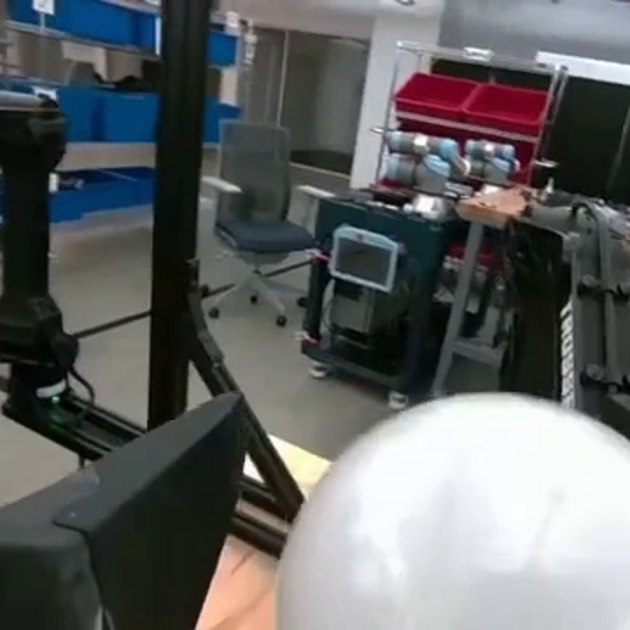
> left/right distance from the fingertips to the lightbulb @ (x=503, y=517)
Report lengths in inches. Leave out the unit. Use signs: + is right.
+0.2
